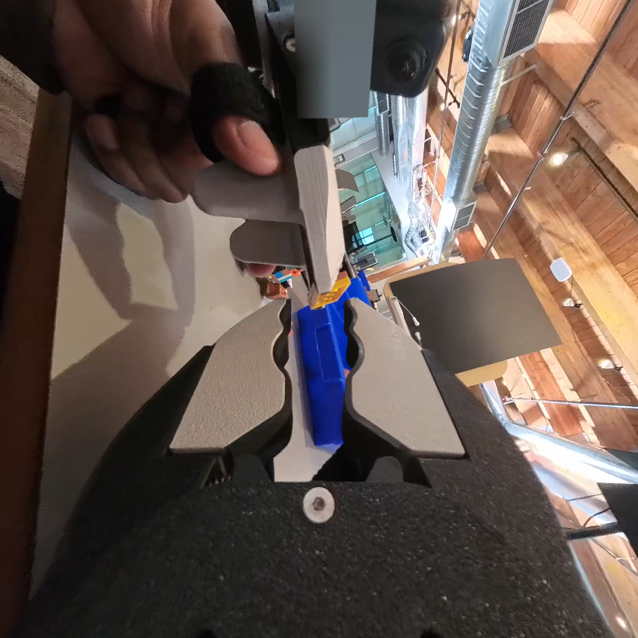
Between pixel 170,43 and pixel 603,93, the nearer to the camera turns out to be pixel 170,43.
Between pixel 162,283 and pixel 71,239, the distance is 46 millimetres.
From the viewpoint of this photo, pixel 52,425 is 89 millimetres away.
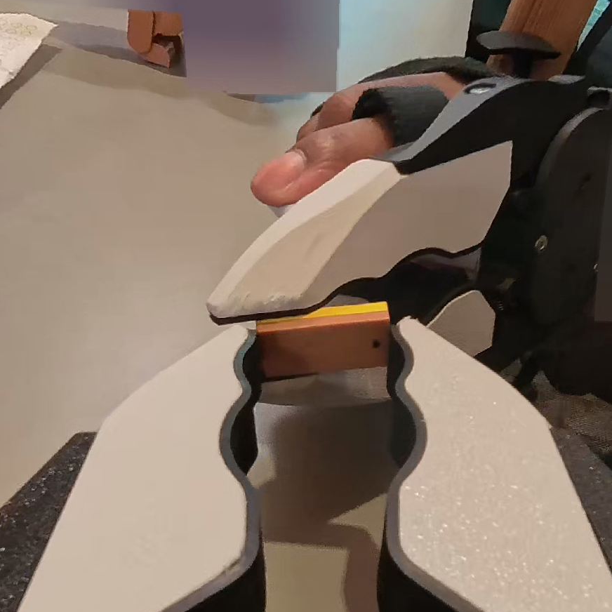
Between pixel 563,8 and pixel 526,560, the nearer to the camera turns out to be pixel 526,560.
Between pixel 268,342 and pixel 1,100, the distance is 295 millimetres.
From the viewpoint of this photo, pixel 323,427 is 213 millimetres away.
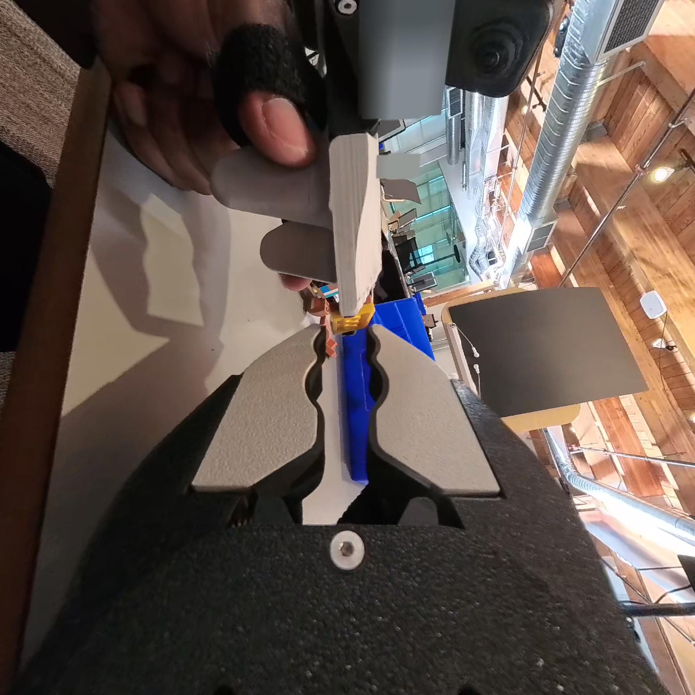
Between pixel 528,51 and pixel 245,58, the nearer to the camera turns out to be pixel 245,58.
Between pixel 238,118 and pixel 269,407, the distance is 93 millimetres.
From the viewpoint of this photo, pixel 39,323 is 99 millimetres away.
